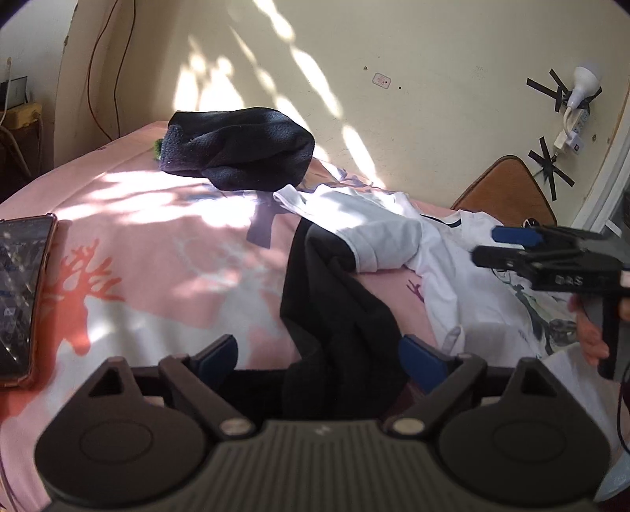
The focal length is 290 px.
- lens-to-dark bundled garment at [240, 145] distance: 0.31 metres
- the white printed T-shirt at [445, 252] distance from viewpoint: 0.31 metres
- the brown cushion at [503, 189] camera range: 0.59 metres
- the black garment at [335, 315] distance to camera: 0.19 metres
